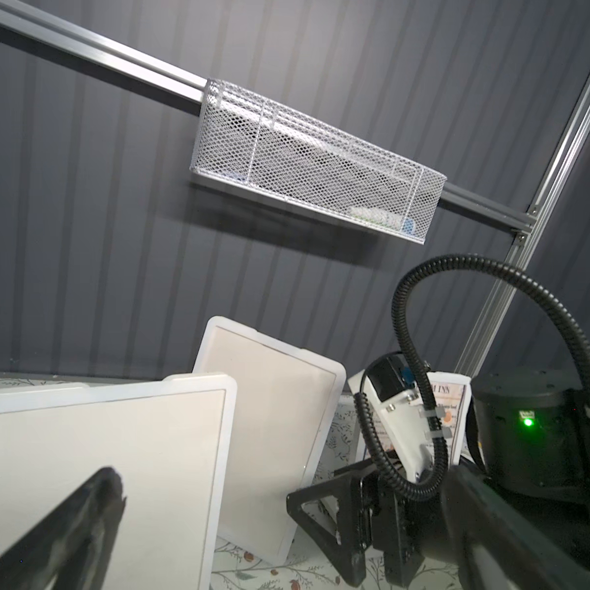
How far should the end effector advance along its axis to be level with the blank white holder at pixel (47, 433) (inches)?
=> 3.1
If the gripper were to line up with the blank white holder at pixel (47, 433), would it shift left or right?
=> left
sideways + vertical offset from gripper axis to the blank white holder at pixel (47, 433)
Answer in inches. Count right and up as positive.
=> [-5.5, -2.8]
